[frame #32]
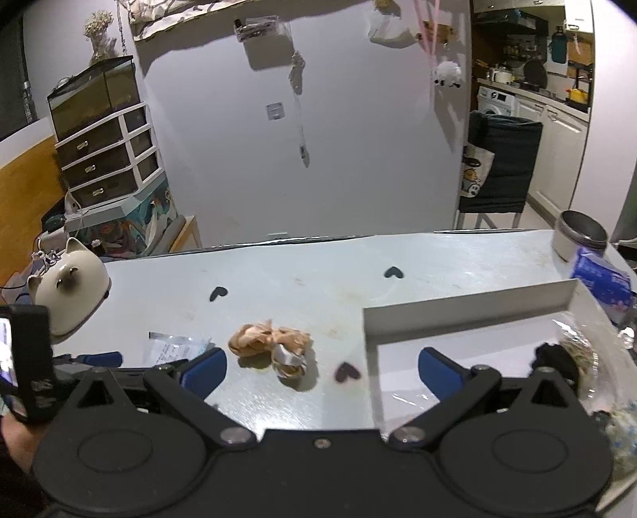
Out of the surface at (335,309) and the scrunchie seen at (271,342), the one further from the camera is the surface at (335,309).
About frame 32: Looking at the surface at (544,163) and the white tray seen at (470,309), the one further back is the surface at (544,163).
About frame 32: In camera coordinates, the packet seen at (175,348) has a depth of 34.3cm.
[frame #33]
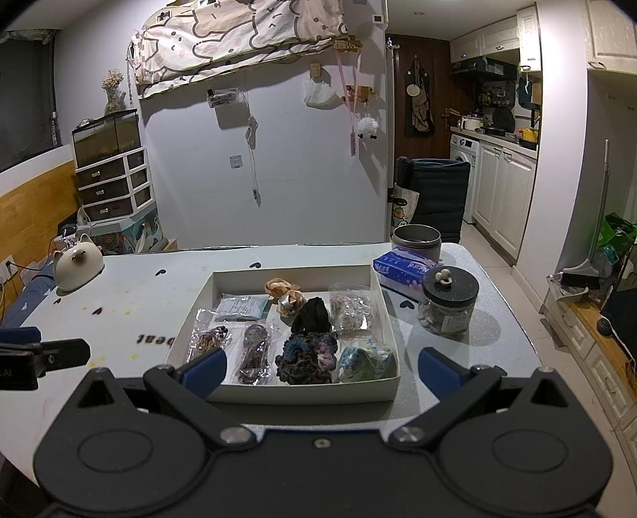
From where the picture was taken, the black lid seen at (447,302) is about 42.4cm away.
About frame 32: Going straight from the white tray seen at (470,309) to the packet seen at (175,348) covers 37.1cm.
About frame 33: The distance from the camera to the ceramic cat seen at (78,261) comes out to 61.9cm.
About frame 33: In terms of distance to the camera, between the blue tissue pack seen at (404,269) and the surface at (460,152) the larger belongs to the surface at (460,152).
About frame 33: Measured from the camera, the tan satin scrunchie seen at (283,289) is 54.0cm away.
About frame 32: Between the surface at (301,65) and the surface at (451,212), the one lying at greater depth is the surface at (451,212).
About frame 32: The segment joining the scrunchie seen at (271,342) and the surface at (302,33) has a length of 92.0cm.
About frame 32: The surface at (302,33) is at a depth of 69.6cm.
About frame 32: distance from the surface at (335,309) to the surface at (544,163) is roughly 223.1cm
